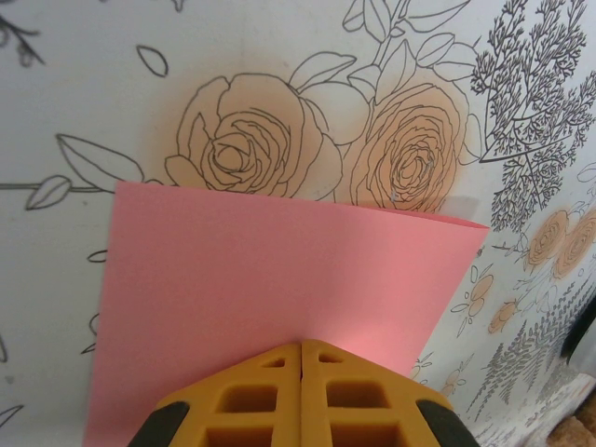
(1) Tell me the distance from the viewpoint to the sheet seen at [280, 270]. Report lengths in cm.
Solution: Maybe 7.5cm.
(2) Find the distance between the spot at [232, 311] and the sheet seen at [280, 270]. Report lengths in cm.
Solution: It comes to 1.3cm.
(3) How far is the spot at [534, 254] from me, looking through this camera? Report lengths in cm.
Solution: Close to 15.3cm.
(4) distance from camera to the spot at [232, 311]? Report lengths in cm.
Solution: It's roughly 7.4cm from the lens.
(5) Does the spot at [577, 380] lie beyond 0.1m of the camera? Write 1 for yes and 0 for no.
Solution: 1
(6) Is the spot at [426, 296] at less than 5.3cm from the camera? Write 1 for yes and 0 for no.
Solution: 0
